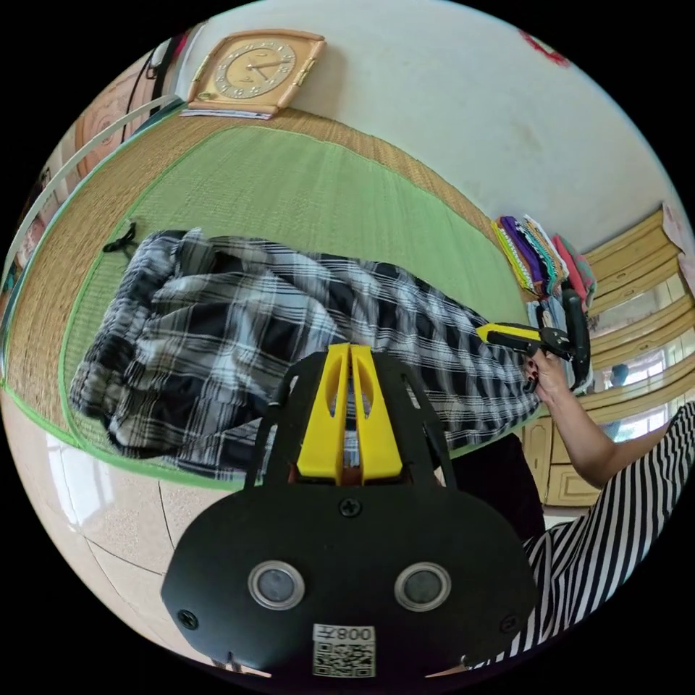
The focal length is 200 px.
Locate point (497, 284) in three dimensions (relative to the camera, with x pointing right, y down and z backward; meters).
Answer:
(0.547, -0.262, -0.620)

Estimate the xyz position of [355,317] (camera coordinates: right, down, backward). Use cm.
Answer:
(0.6, -5.1, -27.9)

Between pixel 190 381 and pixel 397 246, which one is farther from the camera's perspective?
pixel 397 246

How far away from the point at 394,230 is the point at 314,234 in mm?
207

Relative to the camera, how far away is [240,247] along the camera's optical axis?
21.6cm

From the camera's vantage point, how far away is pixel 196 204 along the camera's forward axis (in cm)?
22.8

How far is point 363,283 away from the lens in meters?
0.293

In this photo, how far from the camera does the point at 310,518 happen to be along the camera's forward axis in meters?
0.044

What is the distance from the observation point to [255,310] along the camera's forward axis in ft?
0.695

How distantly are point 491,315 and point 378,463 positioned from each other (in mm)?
629

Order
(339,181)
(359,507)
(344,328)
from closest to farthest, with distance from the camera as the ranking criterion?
(359,507)
(344,328)
(339,181)

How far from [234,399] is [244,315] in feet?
0.298

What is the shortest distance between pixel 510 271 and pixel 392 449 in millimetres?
1141

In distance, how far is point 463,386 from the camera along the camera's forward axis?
1.147 ft

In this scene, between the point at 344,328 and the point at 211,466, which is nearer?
the point at 211,466

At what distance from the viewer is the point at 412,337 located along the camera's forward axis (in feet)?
1.063

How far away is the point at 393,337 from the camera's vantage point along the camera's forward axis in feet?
1.000

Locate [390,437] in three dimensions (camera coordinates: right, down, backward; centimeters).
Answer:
(1.5, 3.1, -7.2)

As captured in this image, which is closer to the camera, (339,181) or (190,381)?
(190,381)

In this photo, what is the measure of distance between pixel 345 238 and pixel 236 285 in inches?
8.66

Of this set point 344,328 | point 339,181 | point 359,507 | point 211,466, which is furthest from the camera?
point 339,181

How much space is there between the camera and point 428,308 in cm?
35.9

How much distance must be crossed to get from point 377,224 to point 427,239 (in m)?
0.162
